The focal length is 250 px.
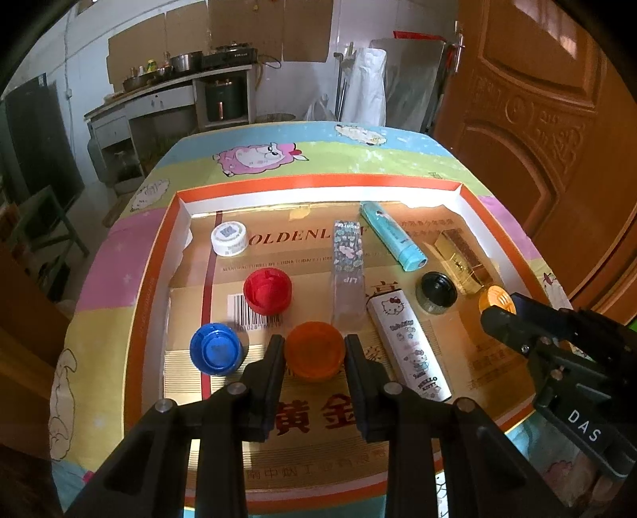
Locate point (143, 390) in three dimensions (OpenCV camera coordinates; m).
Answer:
(-0.095, 0.062, 0.100)

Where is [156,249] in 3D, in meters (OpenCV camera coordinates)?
(-0.113, -0.021, 0.147)

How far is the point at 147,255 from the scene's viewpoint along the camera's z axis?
18.2 cm

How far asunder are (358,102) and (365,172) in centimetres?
109.5

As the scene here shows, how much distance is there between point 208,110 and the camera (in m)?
1.152

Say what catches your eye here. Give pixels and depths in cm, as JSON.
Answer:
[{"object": "teal tube", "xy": [391, 241], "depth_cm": 18.3}, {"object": "floral lip tube", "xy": [348, 271], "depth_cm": 15.0}, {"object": "red cap", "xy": [267, 289], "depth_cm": 15.1}, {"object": "white cap", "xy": [229, 238], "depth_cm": 17.6}, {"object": "Hello Kitty case", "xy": [409, 350], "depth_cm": 12.9}, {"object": "translucent dark-orange cap", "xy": [315, 350], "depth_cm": 11.2}]

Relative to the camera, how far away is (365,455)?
0.342 ft

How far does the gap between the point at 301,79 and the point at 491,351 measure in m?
1.942

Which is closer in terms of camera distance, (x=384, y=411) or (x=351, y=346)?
(x=384, y=411)

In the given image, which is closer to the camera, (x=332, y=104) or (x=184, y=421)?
(x=184, y=421)

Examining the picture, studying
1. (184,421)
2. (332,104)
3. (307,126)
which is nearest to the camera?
(184,421)

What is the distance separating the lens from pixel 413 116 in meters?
1.016

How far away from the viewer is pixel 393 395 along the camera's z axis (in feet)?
0.235

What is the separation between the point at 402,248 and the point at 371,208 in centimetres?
5.3

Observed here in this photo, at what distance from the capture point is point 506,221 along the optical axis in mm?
255

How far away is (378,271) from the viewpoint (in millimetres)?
176

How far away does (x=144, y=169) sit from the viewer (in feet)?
4.231

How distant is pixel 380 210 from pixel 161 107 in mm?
1563
